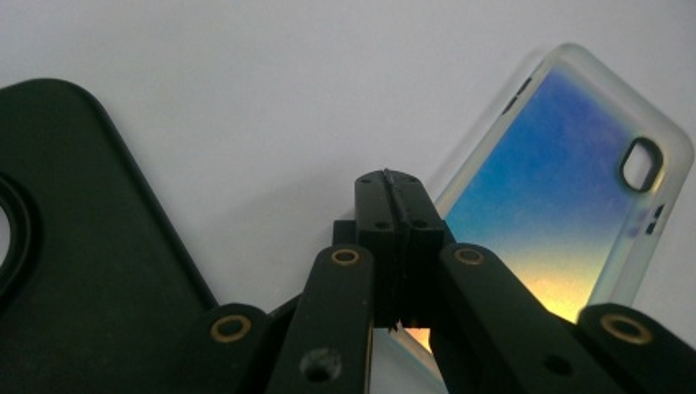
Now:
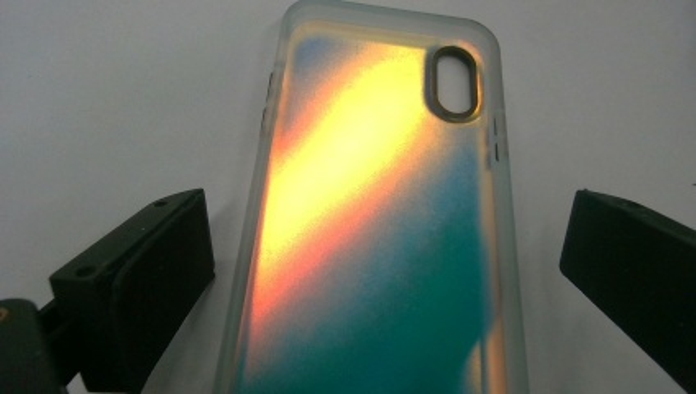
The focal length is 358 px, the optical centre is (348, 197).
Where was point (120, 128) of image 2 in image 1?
[358, 97]
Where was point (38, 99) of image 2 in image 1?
[294, 58]
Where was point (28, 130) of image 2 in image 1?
[289, 83]
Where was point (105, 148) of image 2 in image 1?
[348, 111]
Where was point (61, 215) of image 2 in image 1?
[319, 160]
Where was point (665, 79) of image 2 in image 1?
out of view
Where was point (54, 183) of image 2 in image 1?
[312, 132]
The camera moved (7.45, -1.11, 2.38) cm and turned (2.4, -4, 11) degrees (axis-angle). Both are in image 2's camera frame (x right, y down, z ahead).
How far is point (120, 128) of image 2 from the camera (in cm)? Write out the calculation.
Same point in image 1: (358, 97)
Lens distortion: small
Corrected for the turn = (358, 97) rotated by (-2.4, 4, -11) degrees = (365, 110)
Parallax in x = 365 − 120 = 245 px
Pixels from centre = 365 − 348 = 17 px
Depth = (focal length × move right − pixels from centre × move ahead) ÷ parallax = (358 × 7.45 − 17 × 2.38) ÷ 245 = (2667.1 − 40.46) ÷ 245 = 2626.64 ÷ 245 = 10.7 cm
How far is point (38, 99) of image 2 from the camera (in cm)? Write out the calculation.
Same point in image 1: (294, 58)
Lens distortion: small
Corrected for the turn = (294, 58) rotated by (-2.4, 4, -11) degrees = (296, 86)
Parallax in x = 296 − 38 = 258 px
Pixels from centre = 296 − 348 = -52 px
Depth = (focal length × move right − pixels from centre × move ahead) ÷ parallax = (358 × 7.45 − (-52) × 2.38) ÷ 258 = (2667.1 − (-123.76)) ÷ 258 = 2790.86 ÷ 258 = 10.8 cm
